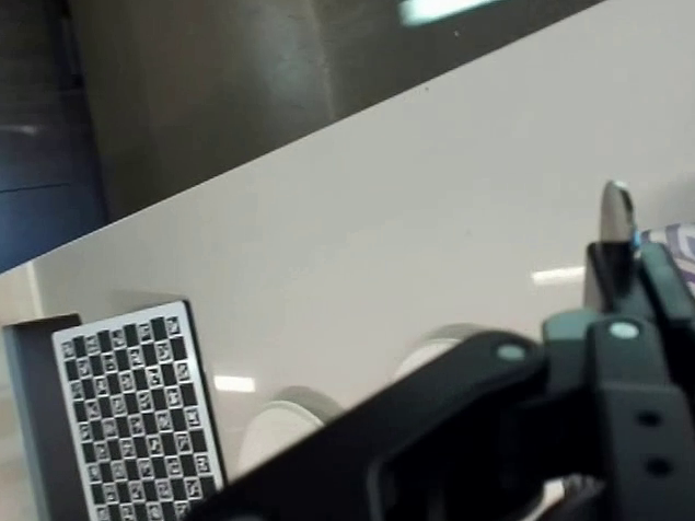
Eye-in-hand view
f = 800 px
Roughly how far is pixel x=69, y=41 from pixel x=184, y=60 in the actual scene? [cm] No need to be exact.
121 cm.
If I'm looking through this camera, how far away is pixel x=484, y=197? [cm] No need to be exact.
38 cm.
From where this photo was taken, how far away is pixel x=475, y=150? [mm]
377 mm.
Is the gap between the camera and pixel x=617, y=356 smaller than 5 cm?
No.
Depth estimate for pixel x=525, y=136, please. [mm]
346 mm.
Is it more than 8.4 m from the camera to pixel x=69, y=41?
No.
